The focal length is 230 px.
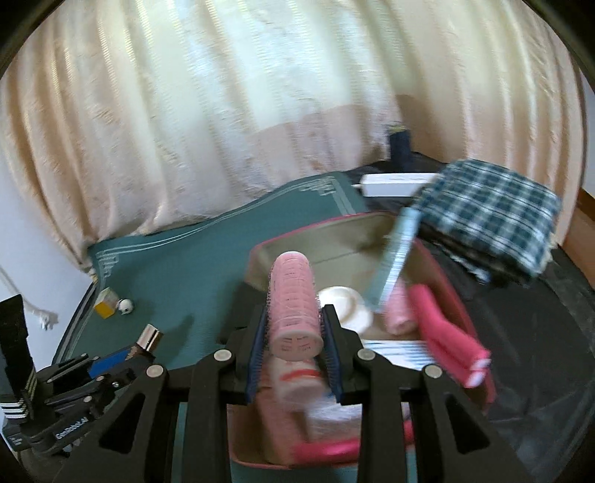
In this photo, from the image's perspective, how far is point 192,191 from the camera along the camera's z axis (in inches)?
18.74

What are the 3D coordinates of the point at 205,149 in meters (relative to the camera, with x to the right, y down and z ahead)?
(-0.180, -0.215, 0.414)

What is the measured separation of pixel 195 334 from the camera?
0.282 metres

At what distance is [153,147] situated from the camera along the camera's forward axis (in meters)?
0.411

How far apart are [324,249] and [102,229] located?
2.086 feet

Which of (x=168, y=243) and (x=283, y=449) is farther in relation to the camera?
(x=168, y=243)

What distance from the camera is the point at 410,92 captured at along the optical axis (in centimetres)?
38.6

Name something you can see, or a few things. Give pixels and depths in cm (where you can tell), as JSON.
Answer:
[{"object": "folded plaid cloth", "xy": [491, 208]}, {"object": "pink hair roller", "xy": [293, 301], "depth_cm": 11.3}, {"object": "open red box", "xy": [308, 232], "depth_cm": 28.0}, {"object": "white flat box", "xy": [394, 184], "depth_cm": 36.7}]

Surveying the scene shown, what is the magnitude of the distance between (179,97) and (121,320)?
0.471 m

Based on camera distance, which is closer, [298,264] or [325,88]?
[298,264]

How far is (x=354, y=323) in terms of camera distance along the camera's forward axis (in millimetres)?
192

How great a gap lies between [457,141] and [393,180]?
206mm

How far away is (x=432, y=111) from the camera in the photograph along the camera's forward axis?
355 millimetres

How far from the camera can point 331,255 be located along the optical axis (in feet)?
0.984

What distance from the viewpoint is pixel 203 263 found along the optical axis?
1.361 ft

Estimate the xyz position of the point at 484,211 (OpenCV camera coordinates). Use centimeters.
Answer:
(22.3, -4.9, 19.3)

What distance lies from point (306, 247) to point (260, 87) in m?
0.362

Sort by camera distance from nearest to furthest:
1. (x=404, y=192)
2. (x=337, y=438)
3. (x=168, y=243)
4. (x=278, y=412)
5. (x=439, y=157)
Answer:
(x=337, y=438)
(x=278, y=412)
(x=404, y=192)
(x=439, y=157)
(x=168, y=243)
